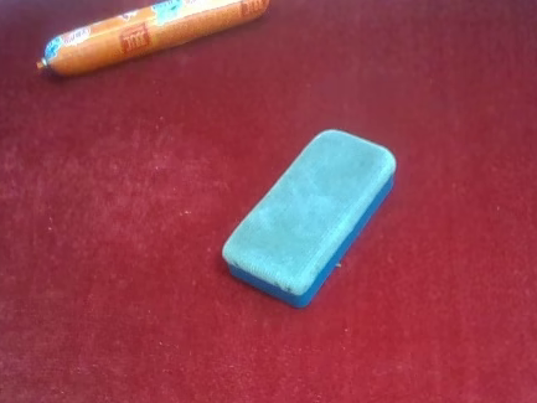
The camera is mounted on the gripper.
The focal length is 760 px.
**Question:** With the gripper opened to 9 cm, will the board eraser fit between the fingers? Reply YES or NO.
**Answer:** YES

**Question:** The board eraser is how far from the camera?
**Answer:** 43.3 cm, roughly.

